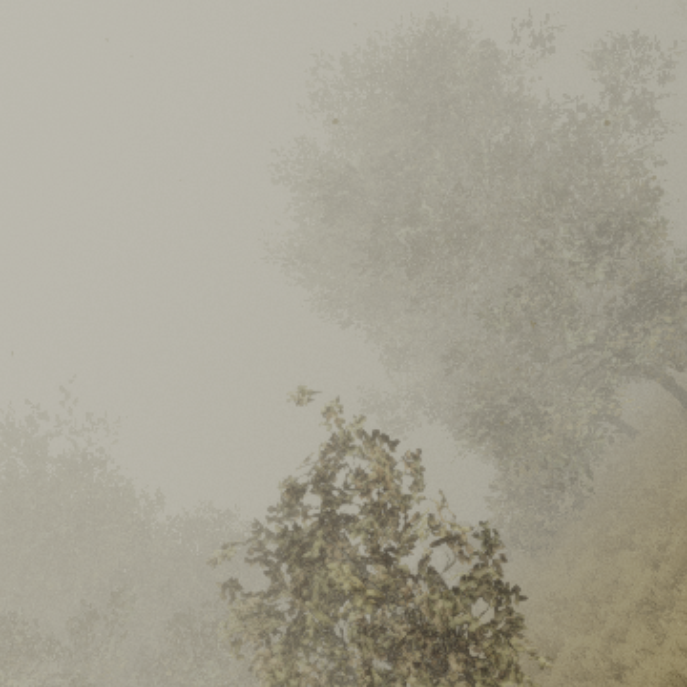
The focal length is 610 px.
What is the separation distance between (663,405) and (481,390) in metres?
11.6

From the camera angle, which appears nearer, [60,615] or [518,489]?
[60,615]

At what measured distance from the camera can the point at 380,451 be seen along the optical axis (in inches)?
311

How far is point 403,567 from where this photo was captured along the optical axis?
7.71 metres

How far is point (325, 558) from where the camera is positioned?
827 cm

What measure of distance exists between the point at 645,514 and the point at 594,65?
15.1 metres

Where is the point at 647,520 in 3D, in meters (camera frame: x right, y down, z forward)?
(7.11, 4.12, 14.47)

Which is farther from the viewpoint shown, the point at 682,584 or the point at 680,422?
the point at 680,422

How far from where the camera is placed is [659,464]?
1892 centimetres

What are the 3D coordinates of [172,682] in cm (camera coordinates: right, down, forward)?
(-493, 973, 1779)

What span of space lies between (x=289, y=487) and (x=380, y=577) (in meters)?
1.62

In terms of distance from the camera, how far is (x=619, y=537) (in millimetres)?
15031

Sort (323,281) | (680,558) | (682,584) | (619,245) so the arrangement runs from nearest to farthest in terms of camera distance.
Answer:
(682,584), (680,558), (619,245), (323,281)

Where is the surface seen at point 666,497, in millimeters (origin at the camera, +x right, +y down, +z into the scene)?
(7671, 3636, 14686)

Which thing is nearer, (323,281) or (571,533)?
(571,533)

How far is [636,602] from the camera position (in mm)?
11146

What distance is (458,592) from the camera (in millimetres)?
7410

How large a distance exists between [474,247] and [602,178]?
4428 millimetres

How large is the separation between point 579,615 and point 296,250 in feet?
52.7

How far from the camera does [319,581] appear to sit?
7.84 m

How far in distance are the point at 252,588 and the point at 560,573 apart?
13.6 meters

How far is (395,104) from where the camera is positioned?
22874mm

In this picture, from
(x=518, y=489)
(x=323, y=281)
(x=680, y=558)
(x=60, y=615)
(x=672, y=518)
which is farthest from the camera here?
(x=323, y=281)
